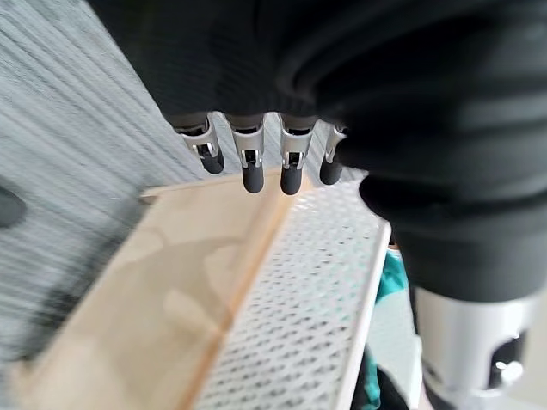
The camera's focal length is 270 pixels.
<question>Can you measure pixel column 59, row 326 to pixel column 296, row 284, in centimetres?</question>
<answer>Roughly 51.9 centimetres</answer>
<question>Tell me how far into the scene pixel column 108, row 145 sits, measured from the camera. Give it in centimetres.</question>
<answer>Roughly 56.8 centimetres</answer>
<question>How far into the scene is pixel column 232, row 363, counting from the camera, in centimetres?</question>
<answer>Roughly 24.9 centimetres</answer>
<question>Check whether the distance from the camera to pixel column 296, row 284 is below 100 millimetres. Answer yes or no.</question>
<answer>No</answer>
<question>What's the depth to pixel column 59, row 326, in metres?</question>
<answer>Roughly 0.512 metres</answer>
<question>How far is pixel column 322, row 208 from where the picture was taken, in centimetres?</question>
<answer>Roughly 32.0 centimetres</answer>
